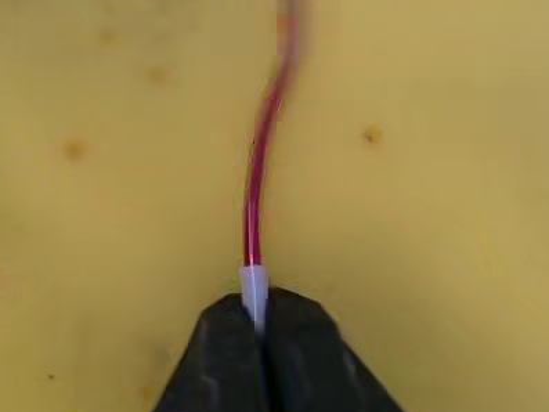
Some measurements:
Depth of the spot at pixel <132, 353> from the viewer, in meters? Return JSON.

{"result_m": 0.101}

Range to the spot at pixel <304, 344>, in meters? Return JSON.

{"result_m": 0.075}

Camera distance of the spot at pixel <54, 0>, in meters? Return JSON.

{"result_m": 0.131}

